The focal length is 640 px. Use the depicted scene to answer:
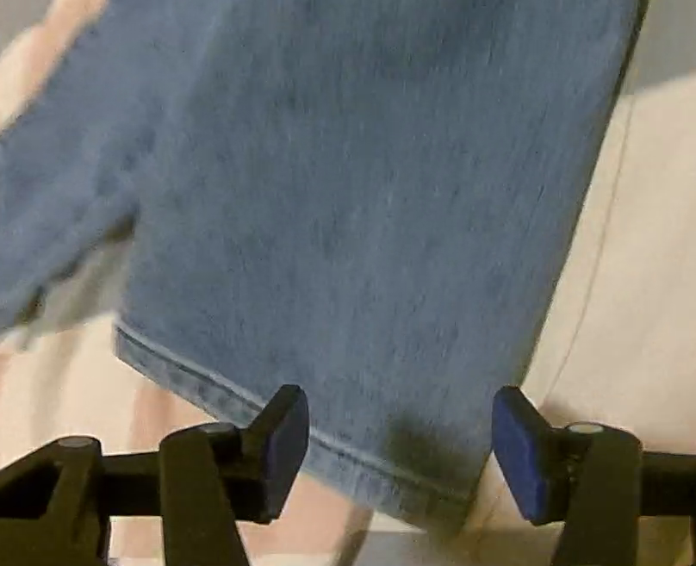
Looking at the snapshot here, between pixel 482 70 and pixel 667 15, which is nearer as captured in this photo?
pixel 667 15

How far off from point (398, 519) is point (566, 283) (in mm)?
85

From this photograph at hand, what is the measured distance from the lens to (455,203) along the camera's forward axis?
17.8cm

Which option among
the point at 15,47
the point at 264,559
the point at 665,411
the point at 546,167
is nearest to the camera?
the point at 665,411

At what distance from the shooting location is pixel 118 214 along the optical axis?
10.10 inches

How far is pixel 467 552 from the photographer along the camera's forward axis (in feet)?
0.556

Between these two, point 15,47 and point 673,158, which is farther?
point 15,47

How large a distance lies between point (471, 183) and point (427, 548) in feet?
0.350

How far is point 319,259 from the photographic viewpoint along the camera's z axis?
0.198 meters

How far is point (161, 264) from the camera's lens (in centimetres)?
22.7

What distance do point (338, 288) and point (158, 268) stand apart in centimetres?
7.4

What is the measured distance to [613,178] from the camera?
155 mm

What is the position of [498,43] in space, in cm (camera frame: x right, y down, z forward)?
(4.2, -6.9, 17.1)

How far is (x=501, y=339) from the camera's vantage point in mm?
169

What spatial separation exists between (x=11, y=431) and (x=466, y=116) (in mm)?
259

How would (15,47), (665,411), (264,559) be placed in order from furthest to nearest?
(15,47) → (264,559) → (665,411)

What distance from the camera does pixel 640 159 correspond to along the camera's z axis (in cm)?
15.0

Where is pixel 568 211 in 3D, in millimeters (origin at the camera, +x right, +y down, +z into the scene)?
(58, -19, 161)

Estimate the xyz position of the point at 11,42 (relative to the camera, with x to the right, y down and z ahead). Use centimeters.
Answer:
(-24.7, -16.8, 39.4)

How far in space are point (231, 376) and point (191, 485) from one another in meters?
0.128

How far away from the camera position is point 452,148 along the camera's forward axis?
7.03 inches

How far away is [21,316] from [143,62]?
0.138 meters

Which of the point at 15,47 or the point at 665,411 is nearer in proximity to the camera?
the point at 665,411
